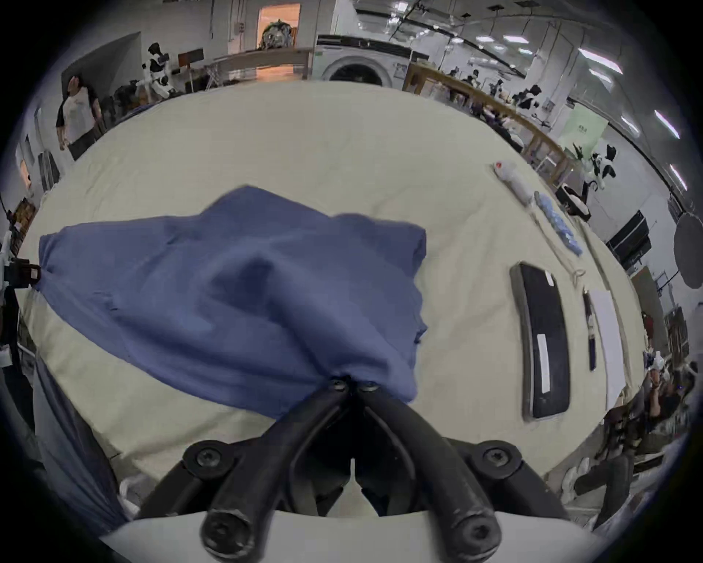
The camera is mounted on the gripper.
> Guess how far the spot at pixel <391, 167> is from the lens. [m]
The depth is 0.240 m.
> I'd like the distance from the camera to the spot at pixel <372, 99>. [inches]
The spot at pixel <372, 99> sits about 17.5 in away.
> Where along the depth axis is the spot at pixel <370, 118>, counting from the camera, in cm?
Roughly 33.4 cm.
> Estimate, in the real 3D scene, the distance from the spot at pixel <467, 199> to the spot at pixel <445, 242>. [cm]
That's roughly 10.1 cm.
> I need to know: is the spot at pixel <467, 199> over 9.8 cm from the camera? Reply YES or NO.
YES.
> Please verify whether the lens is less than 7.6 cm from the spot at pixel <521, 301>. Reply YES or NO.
NO.
